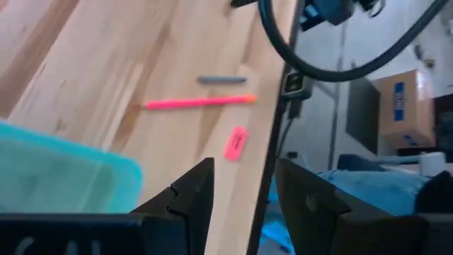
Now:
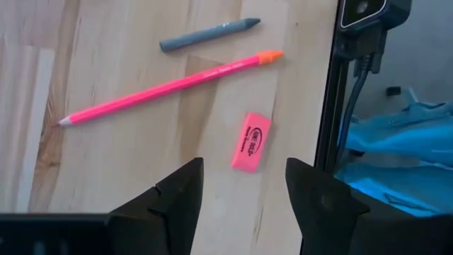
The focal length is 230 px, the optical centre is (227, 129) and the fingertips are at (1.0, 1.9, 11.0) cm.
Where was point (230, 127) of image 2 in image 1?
[226, 132]
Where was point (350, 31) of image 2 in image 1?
[287, 96]
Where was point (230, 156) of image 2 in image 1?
[224, 148]
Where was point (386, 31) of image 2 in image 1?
[301, 101]
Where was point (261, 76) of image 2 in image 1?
[243, 108]
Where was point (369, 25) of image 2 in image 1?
[296, 96]
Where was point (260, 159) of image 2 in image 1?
[240, 153]
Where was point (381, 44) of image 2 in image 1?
[299, 107]
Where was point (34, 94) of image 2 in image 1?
[127, 85]
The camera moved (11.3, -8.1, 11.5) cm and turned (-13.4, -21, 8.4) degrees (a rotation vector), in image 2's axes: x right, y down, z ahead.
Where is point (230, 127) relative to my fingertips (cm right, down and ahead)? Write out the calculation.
In image 1: (226, 132)
Lens distortion: small
Corrected for the turn = (226, 132) rotated by (13.4, 21, -8.4) degrees = (312, 69)
Shift in x = 312 - 230 = 82 px
Pixels from centre = 312 - 227 = 85 px
Depth = (focal length * move right - pixels from centre * move ahead) / shift = (230 * 11.3 - 85 * 11.5) / 82 = (2599 - 977.5) / 82 = 1621.5 / 82 = 19.8 cm
Right of the camera = (x - centre x) * depth / focal length = (230 - 227) * 19.8 / 230 = 0.3 cm
Down from the camera = (y - centre y) * depth / focal length = (127 - 129) * 19.8 / 230 = -0.2 cm
Offset = (right, down, depth) - fingertips = (0.3, -0.2, 19.8) - (1.0, 1.9, 11.0) = (-0.7, -2.1, 8.8) cm
Between the fingers? no
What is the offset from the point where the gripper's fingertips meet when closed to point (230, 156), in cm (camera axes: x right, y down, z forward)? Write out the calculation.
In image 1: (224, 148)
Lens distortion: small
Corrected for the turn = (224, 148) rotated by (13.4, 21, -8.4) degrees = (311, 87)
Shift in x = 311 - 230 = 81 px
Pixels from centre = 311 - 227 = 84 px
Depth = (focal length * move right - pixels from centre * move ahead) / shift = (230 * 11.3 - 84 * 11.5) / 81 = (2599 - 966) / 81 = 1633 / 81 = 20.2 cm
Right of the camera = (x - centre x) * depth / focal length = (230 - 227) * 20.2 / 230 = 0.3 cm
Down from the camera = (y - centre y) * depth / focal length = (156 - 129) * 20.2 / 230 = 2.4 cm
Offset = (right, down, depth) - fingertips = (0.3, 2.4, 20.2) - (1.0, 1.9, 11.0) = (-0.7, 0.5, 9.2) cm
Between the fingers? no
